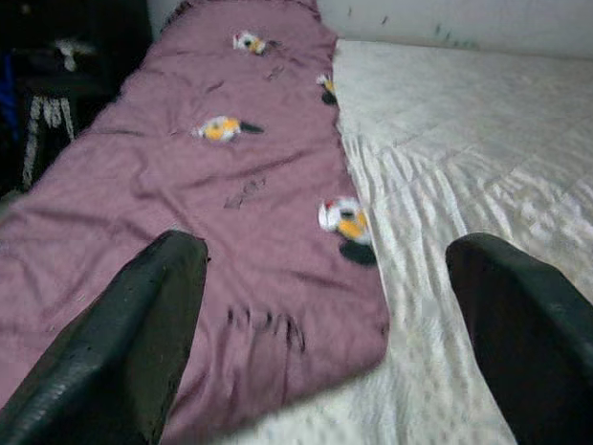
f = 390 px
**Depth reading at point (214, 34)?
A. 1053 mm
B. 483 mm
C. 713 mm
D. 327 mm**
A

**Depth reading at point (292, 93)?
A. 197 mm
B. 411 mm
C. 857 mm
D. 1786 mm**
C

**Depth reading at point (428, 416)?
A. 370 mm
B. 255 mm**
A

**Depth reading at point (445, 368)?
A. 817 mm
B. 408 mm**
B

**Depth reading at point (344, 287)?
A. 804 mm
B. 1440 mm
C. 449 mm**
C

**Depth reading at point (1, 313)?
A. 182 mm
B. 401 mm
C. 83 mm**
B

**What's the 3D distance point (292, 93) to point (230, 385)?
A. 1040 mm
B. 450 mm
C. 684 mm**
C

